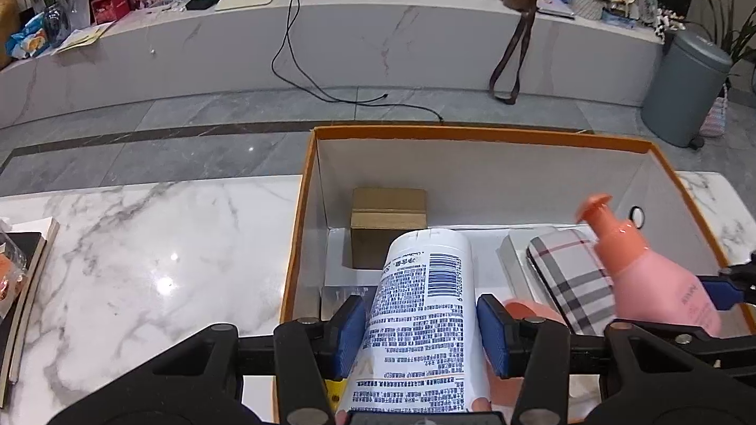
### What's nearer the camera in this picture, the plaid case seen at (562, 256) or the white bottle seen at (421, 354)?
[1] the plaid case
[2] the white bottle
[2] the white bottle

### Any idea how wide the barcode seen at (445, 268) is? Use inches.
0.5 inches.

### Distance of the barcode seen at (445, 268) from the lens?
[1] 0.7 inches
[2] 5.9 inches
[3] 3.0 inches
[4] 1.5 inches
[2] 5.9 inches

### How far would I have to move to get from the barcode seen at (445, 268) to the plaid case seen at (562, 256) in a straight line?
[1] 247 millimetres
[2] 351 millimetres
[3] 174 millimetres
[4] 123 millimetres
[3] 174 millimetres

